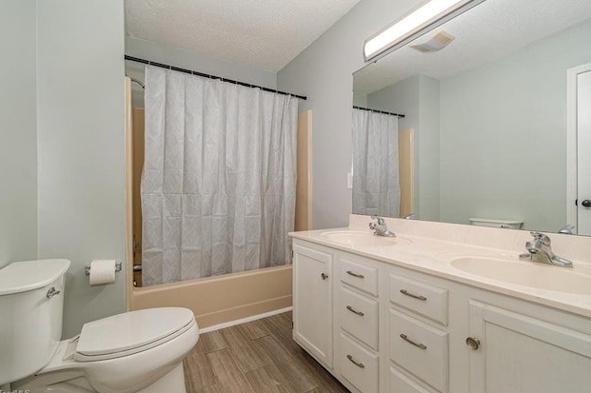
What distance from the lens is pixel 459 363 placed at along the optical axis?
80cm

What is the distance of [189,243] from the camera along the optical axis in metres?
2.05

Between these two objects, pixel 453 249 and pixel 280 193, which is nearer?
pixel 453 249

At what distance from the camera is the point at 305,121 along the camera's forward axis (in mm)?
2460

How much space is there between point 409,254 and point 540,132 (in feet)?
2.49

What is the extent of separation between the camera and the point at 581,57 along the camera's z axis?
96 cm

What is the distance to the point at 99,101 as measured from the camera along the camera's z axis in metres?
1.41

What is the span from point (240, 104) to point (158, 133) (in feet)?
2.44

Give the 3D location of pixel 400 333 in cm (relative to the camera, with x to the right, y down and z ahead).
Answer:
(42, 55, 99)

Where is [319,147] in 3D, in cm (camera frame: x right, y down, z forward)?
(22, -47, 232)

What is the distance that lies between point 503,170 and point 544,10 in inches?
26.5

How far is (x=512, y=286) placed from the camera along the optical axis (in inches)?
27.6

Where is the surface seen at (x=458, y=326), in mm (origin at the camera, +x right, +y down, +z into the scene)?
(530, 425, 810)

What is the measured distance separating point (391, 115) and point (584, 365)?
4.93ft

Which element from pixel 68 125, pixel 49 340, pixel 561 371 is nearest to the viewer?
pixel 561 371

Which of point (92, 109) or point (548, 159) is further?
point (92, 109)

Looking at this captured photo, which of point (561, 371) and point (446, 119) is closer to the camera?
point (561, 371)

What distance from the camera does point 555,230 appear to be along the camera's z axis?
39.5 inches

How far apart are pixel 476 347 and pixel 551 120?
0.97 metres

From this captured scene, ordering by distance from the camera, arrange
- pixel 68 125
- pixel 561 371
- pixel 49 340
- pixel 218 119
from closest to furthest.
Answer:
1. pixel 561 371
2. pixel 49 340
3. pixel 68 125
4. pixel 218 119

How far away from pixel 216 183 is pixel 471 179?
1825 mm

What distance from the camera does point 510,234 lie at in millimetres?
1104

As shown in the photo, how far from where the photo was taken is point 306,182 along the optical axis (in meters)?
2.44
